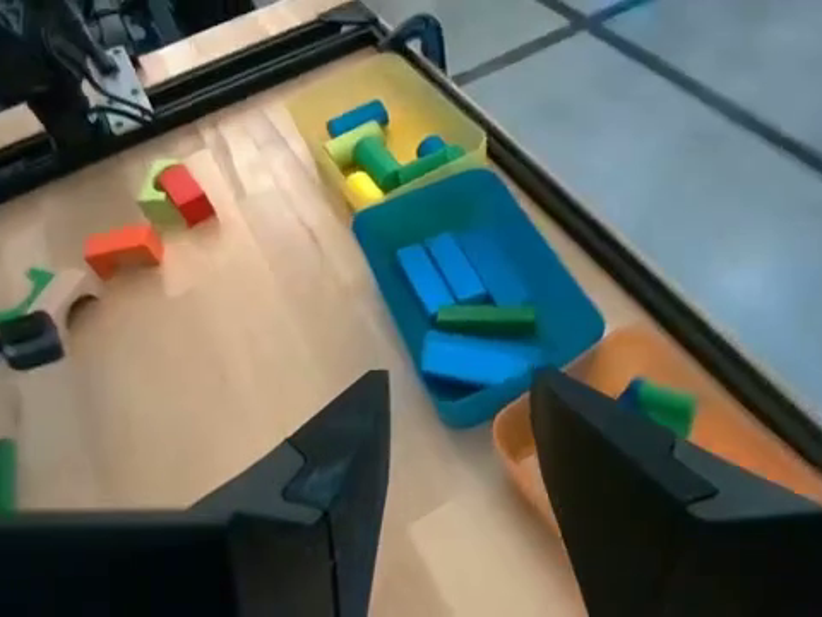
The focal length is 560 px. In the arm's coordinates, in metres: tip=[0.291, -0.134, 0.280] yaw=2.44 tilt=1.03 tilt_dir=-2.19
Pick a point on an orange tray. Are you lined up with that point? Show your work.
Orange tray: pixel (634, 353)
Spot straight below the gripper: below the picture
Error right in the picture ≈ 0.105 m
Error up in the picture ≈ 0.146 m
Picture right, in the arm's axes = (cos(yaw), sin(yaw)) = (cos(2.44), sin(2.44)) = (-0.764, 0.645)
Picture up, in the arm's axes = (-sin(yaw), cos(yaw)) = (-0.645, -0.764)
Move = error right × picture right + error up × picture up = 0.105 × (-0.764, 0.645) + 0.146 × (-0.645, -0.764) = (-0.174, -0.044) m
New position = tip + move = (0.291, -0.134) + (-0.174, -0.044) = (0.117, -0.178) m
Length of the move = √((-0.174)² + (-0.044)²) = 0.179 m
Lined up (within 0.02 m)? 0.179 ≥ 0.02, so no
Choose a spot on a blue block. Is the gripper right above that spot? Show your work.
Blue block: pixel (458, 273)
Spot straight below the gripper: below the picture
Error right in the picture ≈ -0.006 m
Error up in the picture ≈ 0.250 m
Picture right, in the arm's axes = (cos(yaw), sin(yaw)) = (cos(2.44), sin(2.44)) = (-0.764, 0.645)
Picture up, in the arm's axes = (-sin(yaw), cos(yaw)) = (-0.645, -0.764)
Move = error right × picture right + error up × picture up = -0.006 × (-0.764, 0.645) + 0.250 × (-0.645, -0.764) = (-0.157, -0.195) m
New position = tip + move = (0.291, -0.134) + (-0.157, -0.195) = (0.134, -0.329) m
Length of the move = √((-0.157)² + (-0.195)²) = 0.250 m
Lined up (within 0.02 m)? 0.250 ≥ 0.02, so no
